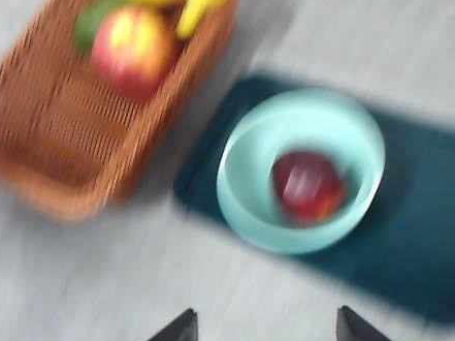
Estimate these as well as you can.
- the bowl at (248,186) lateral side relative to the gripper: left
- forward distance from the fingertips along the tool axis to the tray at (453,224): 22.2 cm
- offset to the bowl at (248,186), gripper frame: left by 1.4 cm, down by 4.4 cm, forward by 25.0 cm
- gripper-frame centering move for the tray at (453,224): right by 14.3 cm, down by 6.6 cm
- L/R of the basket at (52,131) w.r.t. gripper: left
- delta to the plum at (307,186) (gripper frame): right by 3.0 cm, down by 3.2 cm, forward by 21.4 cm
